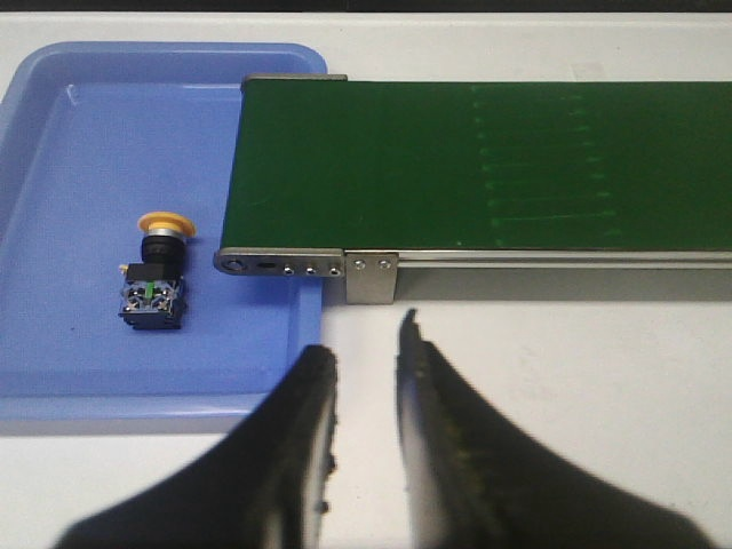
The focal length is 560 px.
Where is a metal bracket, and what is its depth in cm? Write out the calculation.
Pixel: (370, 269)
Edges: (345, 277), (396, 277)
Size in pixels = 396 - 345 = 51 px
Actual size ~ 3.3 cm
Depth = focal length * actual size / size in pixels = 560 * 3.3 / 51 = 36.2 cm
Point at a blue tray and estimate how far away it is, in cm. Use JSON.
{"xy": [118, 130], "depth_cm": 47.8}
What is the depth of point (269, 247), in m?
0.343
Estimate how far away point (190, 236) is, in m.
0.424
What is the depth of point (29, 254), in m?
0.414
